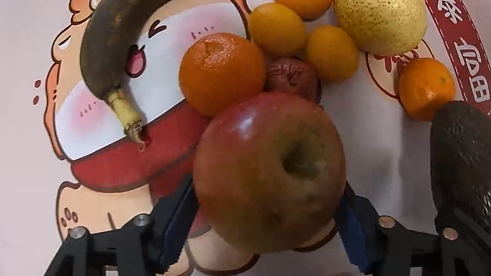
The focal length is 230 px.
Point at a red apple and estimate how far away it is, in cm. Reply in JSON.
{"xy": [268, 172], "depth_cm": 7.1}
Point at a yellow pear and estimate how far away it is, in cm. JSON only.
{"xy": [380, 4], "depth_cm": 10.1}
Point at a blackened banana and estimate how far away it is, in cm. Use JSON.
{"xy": [137, 21], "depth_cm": 13.0}
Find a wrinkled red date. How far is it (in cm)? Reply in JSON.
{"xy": [293, 76], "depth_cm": 11.9}
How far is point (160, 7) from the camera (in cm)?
14.7
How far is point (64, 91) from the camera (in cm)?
12.9
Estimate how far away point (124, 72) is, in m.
0.136
